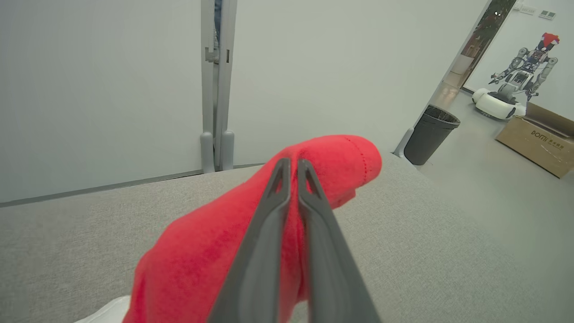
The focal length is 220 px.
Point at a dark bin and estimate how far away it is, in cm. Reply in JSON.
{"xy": [437, 122], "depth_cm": 111.5}
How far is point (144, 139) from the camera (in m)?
0.64
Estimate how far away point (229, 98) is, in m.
0.69
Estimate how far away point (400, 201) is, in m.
0.46
